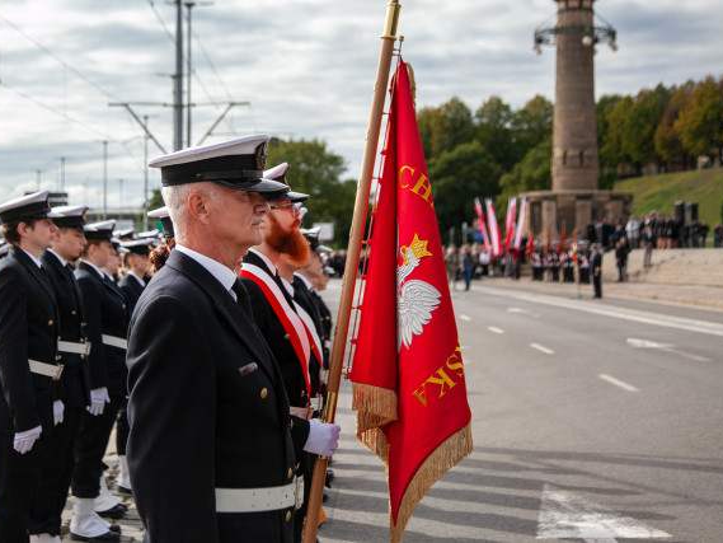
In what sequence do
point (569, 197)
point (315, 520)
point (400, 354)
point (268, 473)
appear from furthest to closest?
point (569, 197) > point (400, 354) > point (315, 520) > point (268, 473)

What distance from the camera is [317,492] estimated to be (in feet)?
11.9

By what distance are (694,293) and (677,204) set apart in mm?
14910

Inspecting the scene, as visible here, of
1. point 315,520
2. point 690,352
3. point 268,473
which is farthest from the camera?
point 690,352

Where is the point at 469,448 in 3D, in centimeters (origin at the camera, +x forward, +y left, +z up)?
(433, -51, -83)

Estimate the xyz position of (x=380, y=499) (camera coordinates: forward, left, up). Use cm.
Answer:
(710, -15, -176)

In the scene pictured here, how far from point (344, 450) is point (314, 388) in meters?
4.40

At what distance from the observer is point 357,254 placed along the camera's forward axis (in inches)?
148

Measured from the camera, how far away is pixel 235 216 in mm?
2776

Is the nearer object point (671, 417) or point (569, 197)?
point (671, 417)

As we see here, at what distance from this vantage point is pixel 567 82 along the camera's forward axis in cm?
5659

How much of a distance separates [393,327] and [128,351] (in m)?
1.90

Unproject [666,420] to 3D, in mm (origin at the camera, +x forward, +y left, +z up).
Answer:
(9740, -3227, -1573)

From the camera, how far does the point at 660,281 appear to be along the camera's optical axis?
3887 cm

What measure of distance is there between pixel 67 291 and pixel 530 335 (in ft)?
49.0

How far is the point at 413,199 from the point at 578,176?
5505 cm

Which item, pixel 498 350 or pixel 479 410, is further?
pixel 498 350

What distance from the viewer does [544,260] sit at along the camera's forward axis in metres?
51.1

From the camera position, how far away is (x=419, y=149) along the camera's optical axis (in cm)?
439

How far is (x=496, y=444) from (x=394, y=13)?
5722 mm

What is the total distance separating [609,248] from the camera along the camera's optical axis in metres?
46.4

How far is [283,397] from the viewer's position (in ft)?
9.05

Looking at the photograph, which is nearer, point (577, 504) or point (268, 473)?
point (268, 473)
